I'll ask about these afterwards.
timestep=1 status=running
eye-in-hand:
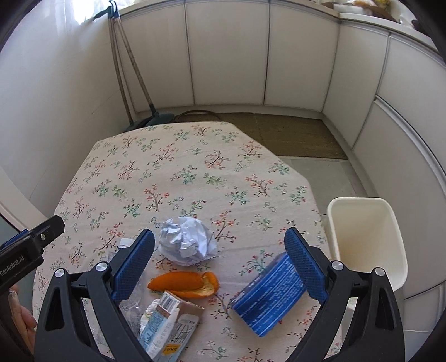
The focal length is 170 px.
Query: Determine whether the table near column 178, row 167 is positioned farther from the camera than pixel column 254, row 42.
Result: nope
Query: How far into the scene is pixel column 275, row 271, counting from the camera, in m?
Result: It's about 0.189m away.
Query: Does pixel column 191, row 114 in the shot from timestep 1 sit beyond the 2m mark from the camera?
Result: nope
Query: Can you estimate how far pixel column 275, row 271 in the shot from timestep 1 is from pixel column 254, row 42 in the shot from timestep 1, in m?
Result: Estimated: 0.945m.
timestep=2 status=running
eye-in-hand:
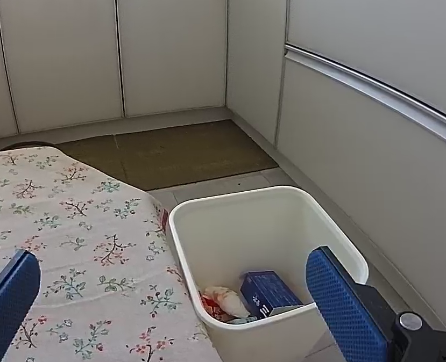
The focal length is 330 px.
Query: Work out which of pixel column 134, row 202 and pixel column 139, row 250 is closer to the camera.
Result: Pixel column 139, row 250 is the nearer one.
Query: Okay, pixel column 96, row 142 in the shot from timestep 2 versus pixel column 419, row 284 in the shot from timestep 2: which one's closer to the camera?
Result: Pixel column 419, row 284 in the shot from timestep 2 is closer.
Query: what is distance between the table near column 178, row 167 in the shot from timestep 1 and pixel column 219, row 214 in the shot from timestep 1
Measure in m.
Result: Around 0.139m, point to point.
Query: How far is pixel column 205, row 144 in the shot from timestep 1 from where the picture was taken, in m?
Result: Its depth is about 0.402m.
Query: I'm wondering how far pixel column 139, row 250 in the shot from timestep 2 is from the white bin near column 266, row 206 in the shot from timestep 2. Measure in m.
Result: Around 0.225m, point to point.
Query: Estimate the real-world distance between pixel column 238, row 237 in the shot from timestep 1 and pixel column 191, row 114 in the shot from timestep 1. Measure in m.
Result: That's roughly 0.926m.
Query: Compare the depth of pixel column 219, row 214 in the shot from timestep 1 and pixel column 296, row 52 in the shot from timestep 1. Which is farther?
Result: The more distant is pixel column 296, row 52 in the shot from timestep 1.
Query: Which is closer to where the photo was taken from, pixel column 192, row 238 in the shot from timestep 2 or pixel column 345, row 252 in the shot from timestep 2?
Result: Pixel column 345, row 252 in the shot from timestep 2 is nearer the lens.
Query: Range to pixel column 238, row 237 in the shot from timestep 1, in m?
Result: I'd say 0.264m.
